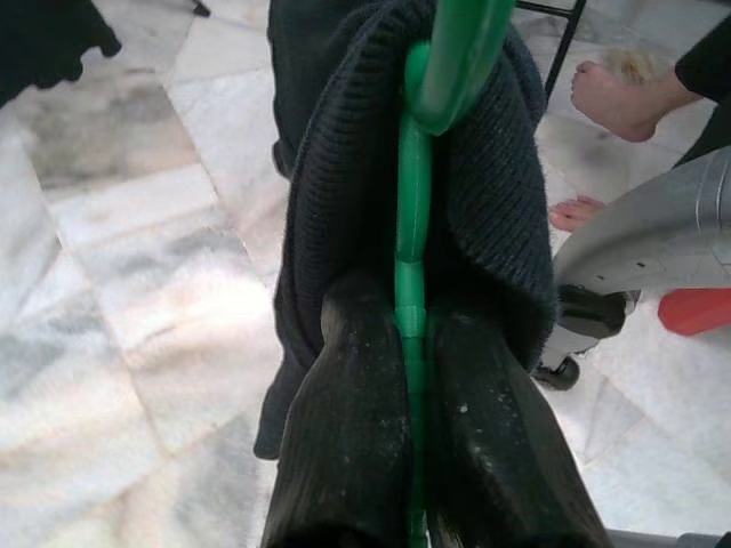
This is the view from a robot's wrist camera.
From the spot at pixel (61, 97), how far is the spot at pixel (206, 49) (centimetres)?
33 centimetres or so.
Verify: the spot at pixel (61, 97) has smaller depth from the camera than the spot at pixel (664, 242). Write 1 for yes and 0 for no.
0
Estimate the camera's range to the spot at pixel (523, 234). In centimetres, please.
Estimated at 7 centimetres.
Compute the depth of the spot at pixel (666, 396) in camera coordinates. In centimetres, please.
It's 78 centimetres away.
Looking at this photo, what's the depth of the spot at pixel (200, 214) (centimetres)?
I'd estimate 89 centimetres.
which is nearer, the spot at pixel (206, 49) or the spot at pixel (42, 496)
The closer one is the spot at pixel (42, 496).
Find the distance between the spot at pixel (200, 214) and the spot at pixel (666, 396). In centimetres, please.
About 91 centimetres, straight-line.
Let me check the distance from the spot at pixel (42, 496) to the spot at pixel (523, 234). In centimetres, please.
Estimated: 88 centimetres.
